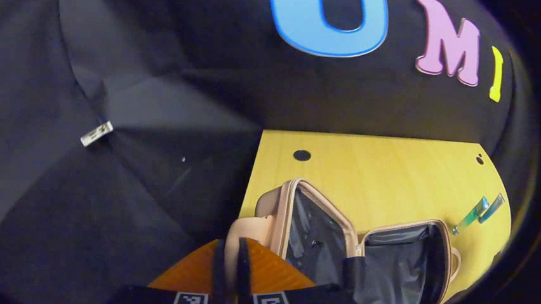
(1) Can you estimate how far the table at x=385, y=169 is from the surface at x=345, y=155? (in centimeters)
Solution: 14.9 centimeters
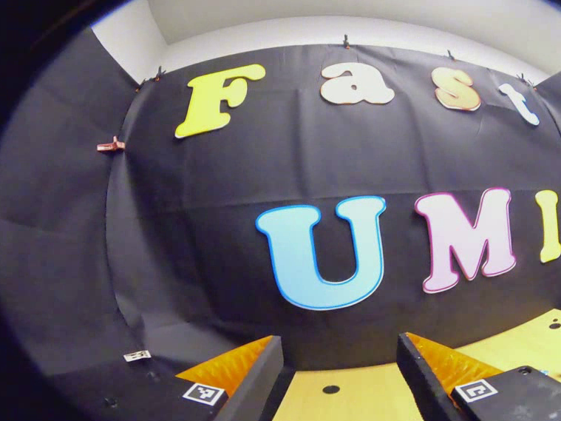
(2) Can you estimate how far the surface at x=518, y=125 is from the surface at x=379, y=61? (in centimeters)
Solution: 62.9 centimeters
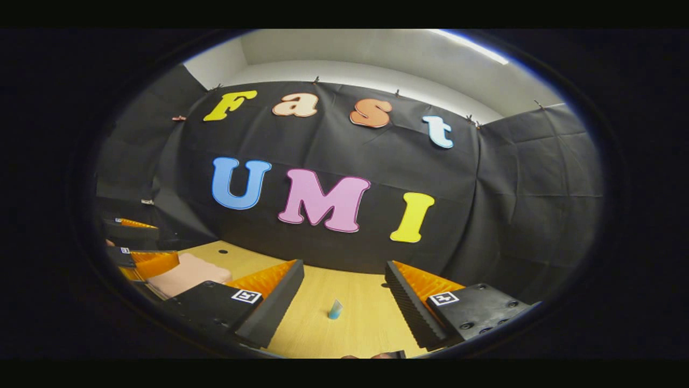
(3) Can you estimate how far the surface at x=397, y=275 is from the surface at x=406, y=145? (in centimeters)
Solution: 74.9 centimeters
